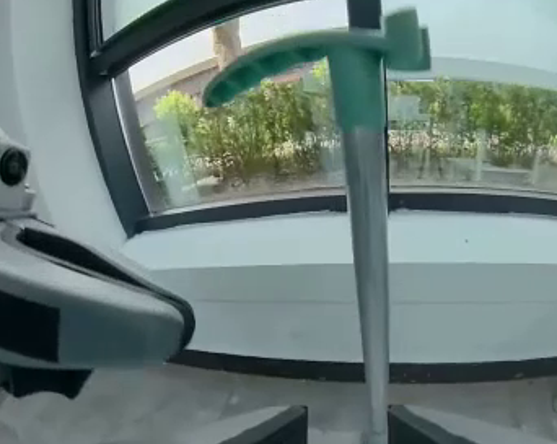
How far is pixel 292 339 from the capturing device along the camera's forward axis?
0.59 meters

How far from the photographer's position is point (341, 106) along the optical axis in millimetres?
98

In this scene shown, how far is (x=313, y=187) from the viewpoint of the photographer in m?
0.81

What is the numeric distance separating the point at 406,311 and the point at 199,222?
75.9 centimetres

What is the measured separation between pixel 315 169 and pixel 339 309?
0.47 m

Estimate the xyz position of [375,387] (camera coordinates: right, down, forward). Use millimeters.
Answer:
(68, 124, 147)

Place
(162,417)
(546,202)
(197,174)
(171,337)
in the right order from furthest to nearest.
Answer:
(197,174) → (162,417) → (546,202) → (171,337)

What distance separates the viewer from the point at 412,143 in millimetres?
663

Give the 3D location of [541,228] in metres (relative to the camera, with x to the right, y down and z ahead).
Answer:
(0.673, -0.030, 0.422)

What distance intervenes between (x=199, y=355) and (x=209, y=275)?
369 millimetres

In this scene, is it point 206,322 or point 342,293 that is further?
point 206,322

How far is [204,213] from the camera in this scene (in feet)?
2.99

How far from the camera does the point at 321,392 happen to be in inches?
22.91

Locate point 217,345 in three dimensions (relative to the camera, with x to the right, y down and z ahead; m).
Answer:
(-0.202, 0.363, 0.703)

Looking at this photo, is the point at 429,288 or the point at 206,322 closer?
the point at 429,288

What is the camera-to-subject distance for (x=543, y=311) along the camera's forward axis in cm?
31.6

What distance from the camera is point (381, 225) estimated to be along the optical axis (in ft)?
0.36

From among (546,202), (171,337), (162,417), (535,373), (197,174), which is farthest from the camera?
(197,174)

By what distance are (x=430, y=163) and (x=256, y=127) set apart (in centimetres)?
55.3

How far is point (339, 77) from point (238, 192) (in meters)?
0.85

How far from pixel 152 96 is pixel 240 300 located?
831 mm

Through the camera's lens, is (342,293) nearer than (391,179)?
Yes

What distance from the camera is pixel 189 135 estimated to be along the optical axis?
0.92 m
